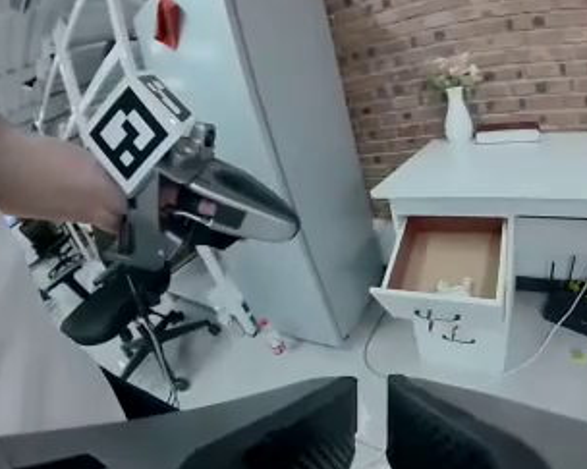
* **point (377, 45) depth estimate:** 112.2 cm
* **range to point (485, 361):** 90.5 cm
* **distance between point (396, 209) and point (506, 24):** 86.2 cm
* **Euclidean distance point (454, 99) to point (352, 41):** 56.3 cm
